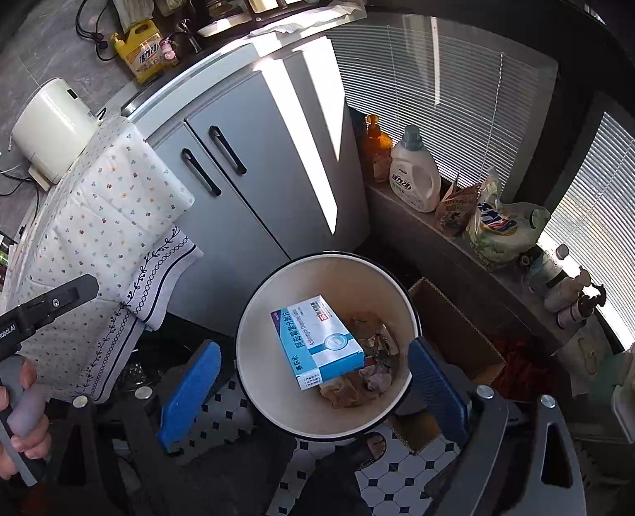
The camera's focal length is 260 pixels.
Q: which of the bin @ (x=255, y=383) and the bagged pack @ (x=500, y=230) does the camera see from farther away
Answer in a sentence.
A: Comparing the bagged pack @ (x=500, y=230) and the bin @ (x=255, y=383), the more distant object is the bagged pack.
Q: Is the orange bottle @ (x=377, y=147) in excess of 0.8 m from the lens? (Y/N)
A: N.
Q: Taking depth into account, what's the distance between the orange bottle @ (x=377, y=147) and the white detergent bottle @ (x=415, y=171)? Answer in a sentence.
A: The straight-line distance between the orange bottle @ (x=377, y=147) and the white detergent bottle @ (x=415, y=171) is 0.131 m.
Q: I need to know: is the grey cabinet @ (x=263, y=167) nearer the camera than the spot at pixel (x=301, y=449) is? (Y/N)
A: Y.
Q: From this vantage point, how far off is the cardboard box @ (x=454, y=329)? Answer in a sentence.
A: In camera coordinates, the cardboard box @ (x=454, y=329) has a depth of 0.535 m.
